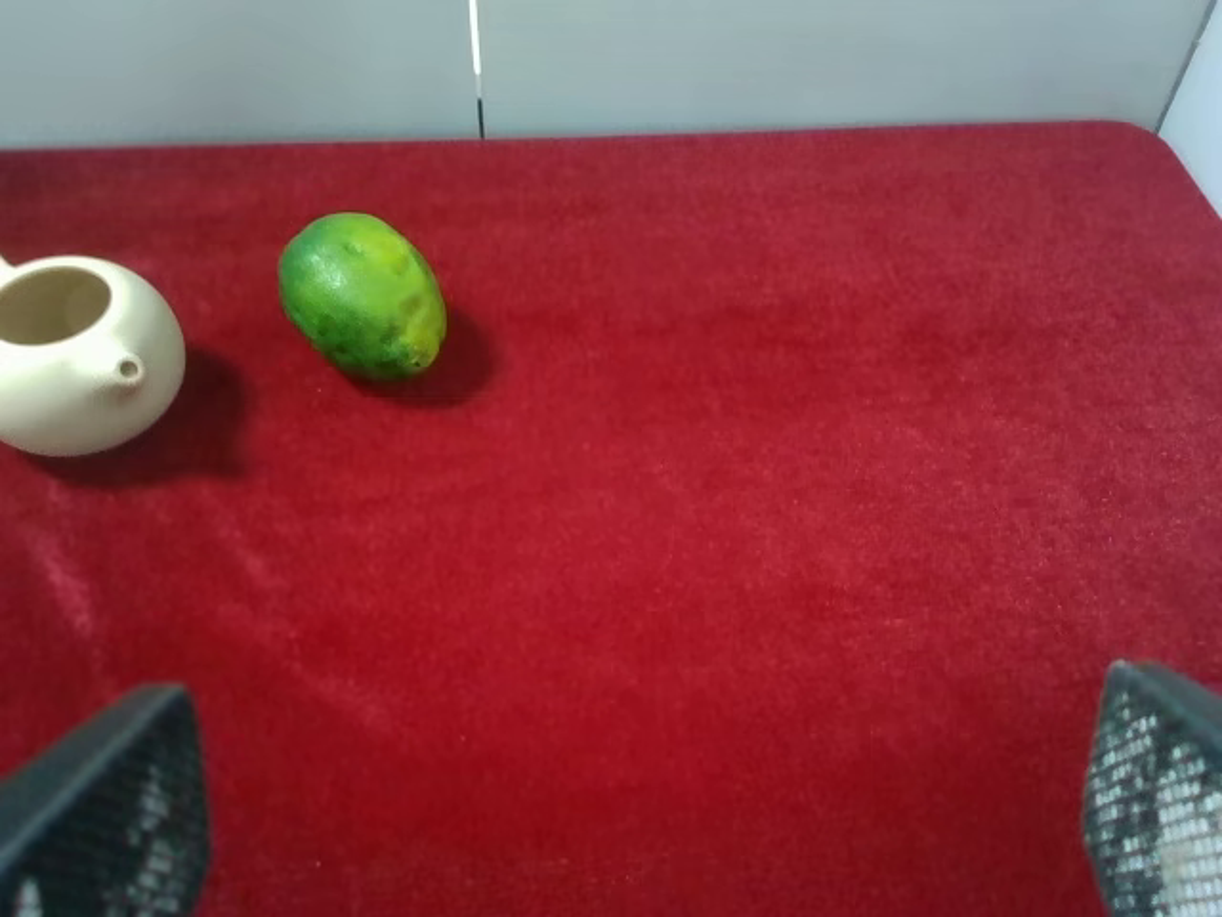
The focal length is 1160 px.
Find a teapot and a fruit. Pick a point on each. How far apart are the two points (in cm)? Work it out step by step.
Teapot: at (77, 356), depth ≈ 45.1 cm
Fruit: at (359, 295), depth ≈ 49.1 cm
Difference across the image ≈ 10.3 cm
Depth difference = 49.1 - 45.1 = 4.0 cm
Total distance = √(difference across the image² + depth difference²) = √(10.3² + 4.0²) = 11.0 cm
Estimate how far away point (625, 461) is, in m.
0.51
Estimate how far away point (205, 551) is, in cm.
46.5
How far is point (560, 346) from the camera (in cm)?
55.2
